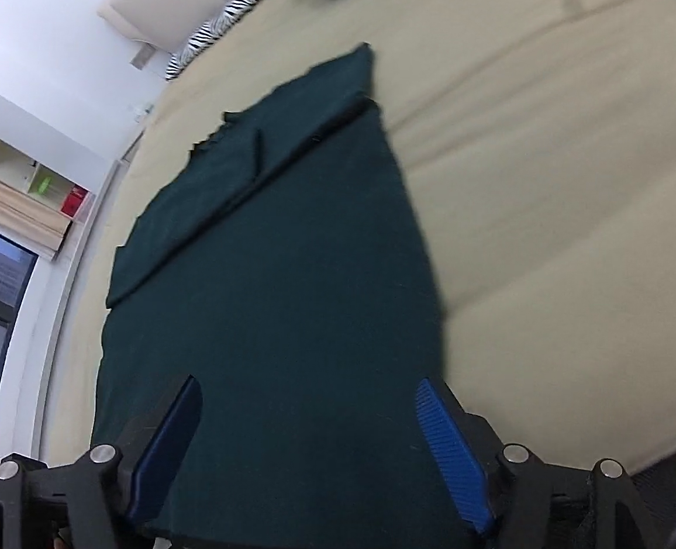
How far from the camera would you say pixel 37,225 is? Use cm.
around 208.2 cm
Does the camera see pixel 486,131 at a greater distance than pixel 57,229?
no
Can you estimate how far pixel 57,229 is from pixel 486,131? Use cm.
around 301.5 cm
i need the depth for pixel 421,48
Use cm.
around 31.8 cm
